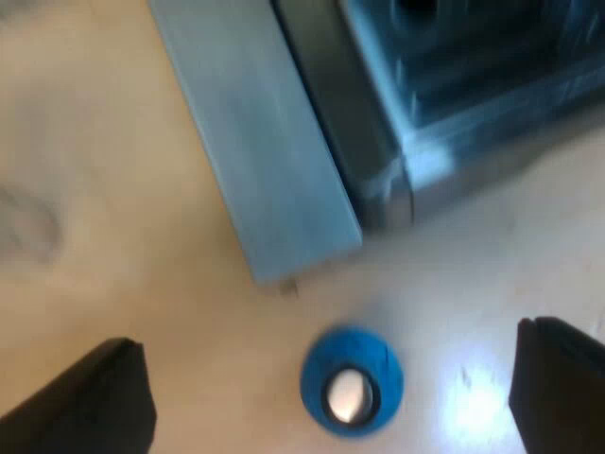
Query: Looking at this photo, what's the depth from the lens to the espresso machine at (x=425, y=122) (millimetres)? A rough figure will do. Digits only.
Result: 243
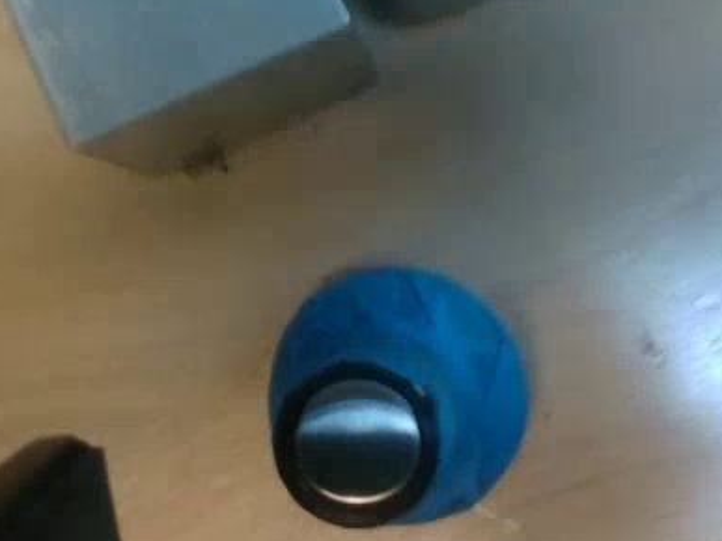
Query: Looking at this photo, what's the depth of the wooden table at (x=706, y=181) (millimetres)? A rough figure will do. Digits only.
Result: 219
